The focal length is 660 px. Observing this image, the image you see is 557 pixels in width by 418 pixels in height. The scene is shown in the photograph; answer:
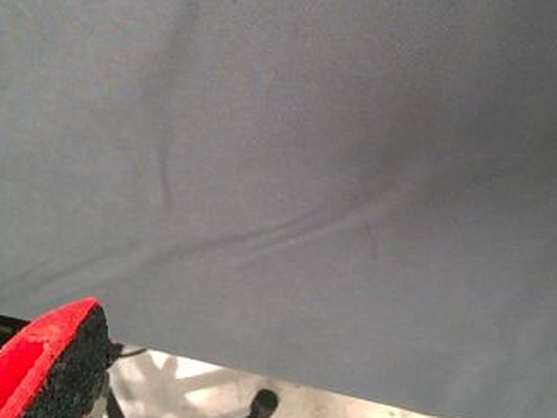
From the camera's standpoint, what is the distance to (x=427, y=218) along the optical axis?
0.232 meters

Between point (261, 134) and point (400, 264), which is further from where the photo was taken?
point (400, 264)

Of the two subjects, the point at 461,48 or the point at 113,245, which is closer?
the point at 461,48

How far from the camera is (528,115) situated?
8.04 inches

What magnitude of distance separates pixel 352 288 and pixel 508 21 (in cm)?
11.6

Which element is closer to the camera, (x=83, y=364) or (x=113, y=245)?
(x=83, y=364)

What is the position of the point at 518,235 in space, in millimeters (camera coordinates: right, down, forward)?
(86, 10, 231)

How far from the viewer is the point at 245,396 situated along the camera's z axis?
5.821ft

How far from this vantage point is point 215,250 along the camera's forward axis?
253mm

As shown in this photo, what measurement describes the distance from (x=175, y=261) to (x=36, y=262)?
56 millimetres

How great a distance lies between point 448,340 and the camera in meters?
0.263

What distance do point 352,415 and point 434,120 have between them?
1.667 meters

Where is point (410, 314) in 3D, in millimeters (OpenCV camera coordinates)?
(52, 41, 258)

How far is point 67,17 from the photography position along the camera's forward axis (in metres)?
0.206

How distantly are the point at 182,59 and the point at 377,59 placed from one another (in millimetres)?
62

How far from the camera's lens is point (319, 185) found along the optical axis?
9.08 inches

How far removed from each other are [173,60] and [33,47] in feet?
0.149

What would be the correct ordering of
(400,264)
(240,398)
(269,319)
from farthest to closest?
1. (240,398)
2. (269,319)
3. (400,264)

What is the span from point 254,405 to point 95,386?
5.650 feet

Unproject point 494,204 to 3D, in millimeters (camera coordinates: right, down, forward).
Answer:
(75, -1, 225)

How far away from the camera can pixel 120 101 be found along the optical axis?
0.221 metres

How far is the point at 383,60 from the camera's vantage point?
0.659ft

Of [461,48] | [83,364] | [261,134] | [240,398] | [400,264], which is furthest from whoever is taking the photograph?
[240,398]
